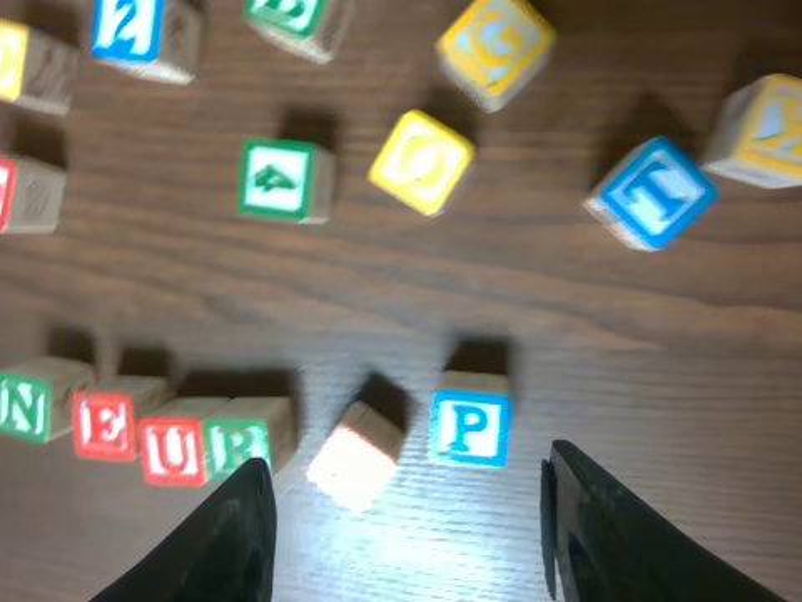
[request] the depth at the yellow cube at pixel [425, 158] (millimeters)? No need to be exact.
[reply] 205 mm.
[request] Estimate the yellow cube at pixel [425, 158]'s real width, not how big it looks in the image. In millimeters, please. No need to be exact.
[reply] 31 mm.
